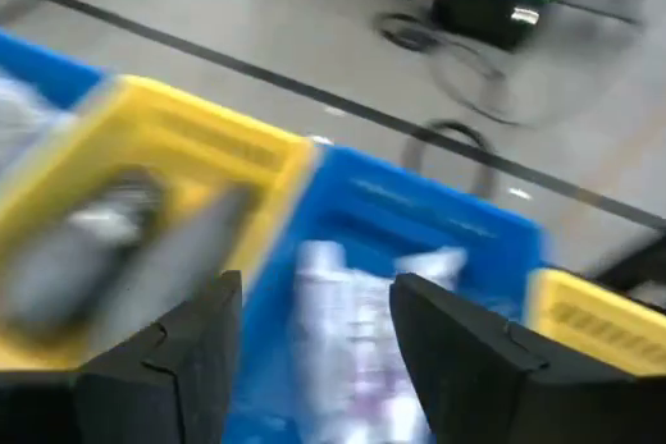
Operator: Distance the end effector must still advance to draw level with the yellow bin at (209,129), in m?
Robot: 0.12 m
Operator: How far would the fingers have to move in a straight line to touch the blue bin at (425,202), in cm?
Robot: 12 cm
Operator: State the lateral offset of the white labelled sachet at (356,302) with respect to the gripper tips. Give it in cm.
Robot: right 3 cm
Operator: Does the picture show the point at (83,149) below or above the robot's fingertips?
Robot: above
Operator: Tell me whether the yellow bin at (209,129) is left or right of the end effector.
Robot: left
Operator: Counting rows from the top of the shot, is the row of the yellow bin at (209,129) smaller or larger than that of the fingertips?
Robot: smaller
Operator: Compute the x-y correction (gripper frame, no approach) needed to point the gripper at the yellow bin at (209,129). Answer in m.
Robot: left 0.04 m / up 0.02 m
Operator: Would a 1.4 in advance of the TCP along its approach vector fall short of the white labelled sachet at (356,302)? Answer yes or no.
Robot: yes
